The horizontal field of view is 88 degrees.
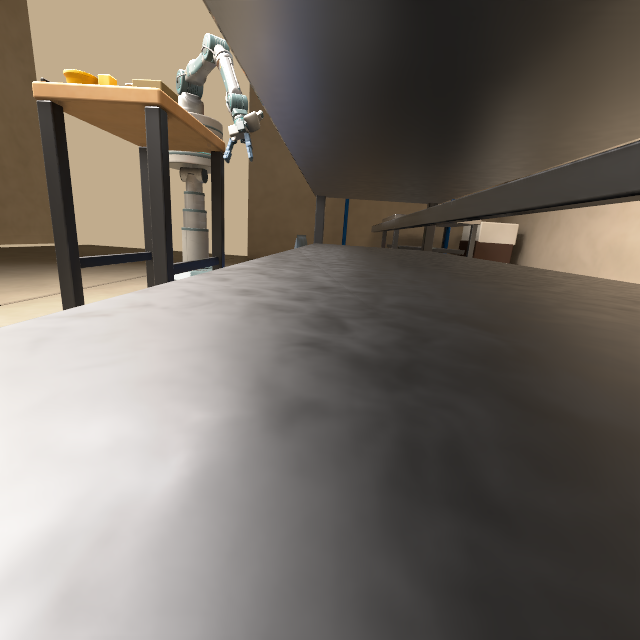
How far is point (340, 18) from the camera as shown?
1.880 ft

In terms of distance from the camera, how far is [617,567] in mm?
83

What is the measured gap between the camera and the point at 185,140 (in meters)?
1.379

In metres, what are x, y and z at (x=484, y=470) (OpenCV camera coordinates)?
(0.057, 0.052, 0.115)

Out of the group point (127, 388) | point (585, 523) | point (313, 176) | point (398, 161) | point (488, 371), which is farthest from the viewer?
point (313, 176)

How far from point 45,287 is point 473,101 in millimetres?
2618

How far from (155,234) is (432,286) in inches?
36.41

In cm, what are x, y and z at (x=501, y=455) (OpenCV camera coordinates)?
(6.8, 5.1, 12.4)

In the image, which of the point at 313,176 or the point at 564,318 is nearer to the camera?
the point at 564,318

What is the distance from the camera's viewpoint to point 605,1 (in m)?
0.493

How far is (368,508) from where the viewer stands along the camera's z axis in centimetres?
9.5

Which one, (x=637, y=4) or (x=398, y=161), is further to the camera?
(x=398, y=161)

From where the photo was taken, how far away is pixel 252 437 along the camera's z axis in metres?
0.125

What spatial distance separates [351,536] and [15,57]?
308.63 inches

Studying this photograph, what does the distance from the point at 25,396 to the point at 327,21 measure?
72.5 cm

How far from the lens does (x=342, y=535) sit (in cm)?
8.6

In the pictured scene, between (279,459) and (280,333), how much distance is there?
0.148 m

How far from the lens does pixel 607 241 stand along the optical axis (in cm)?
313.5

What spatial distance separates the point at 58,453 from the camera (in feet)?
0.358

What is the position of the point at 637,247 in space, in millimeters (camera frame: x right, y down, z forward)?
(2696, -616, 2817)

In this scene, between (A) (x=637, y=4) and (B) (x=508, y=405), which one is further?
(A) (x=637, y=4)

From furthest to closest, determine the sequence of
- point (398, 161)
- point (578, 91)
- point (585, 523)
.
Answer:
1. point (398, 161)
2. point (578, 91)
3. point (585, 523)

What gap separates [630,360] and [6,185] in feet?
23.604
